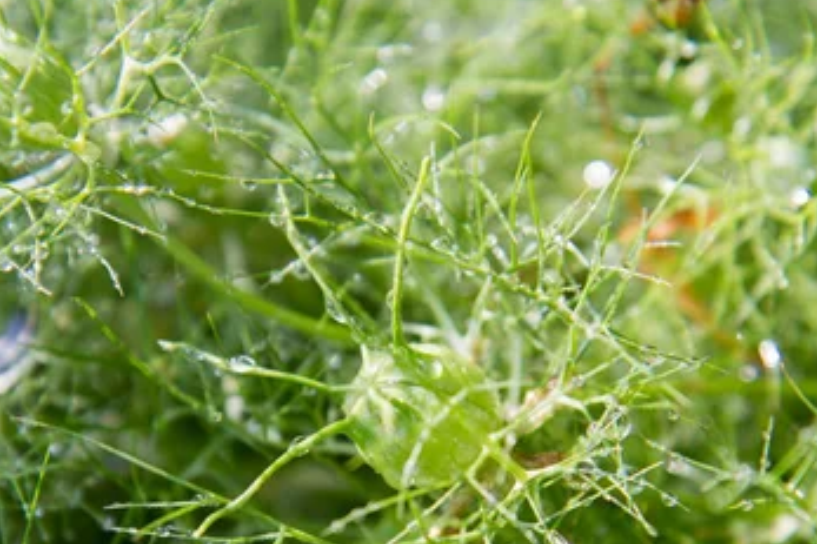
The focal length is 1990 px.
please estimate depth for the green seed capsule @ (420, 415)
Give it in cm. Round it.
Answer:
22
